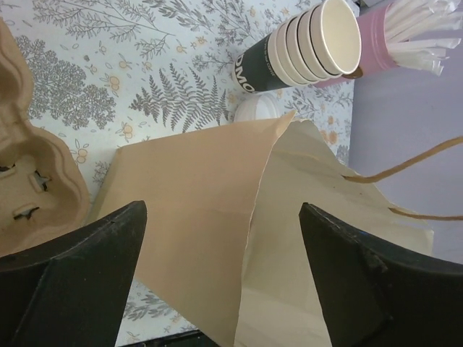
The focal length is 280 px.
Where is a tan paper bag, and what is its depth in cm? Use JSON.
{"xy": [218, 274], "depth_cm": 12.6}
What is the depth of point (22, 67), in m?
0.23
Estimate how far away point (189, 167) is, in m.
0.18
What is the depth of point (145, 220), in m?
0.15
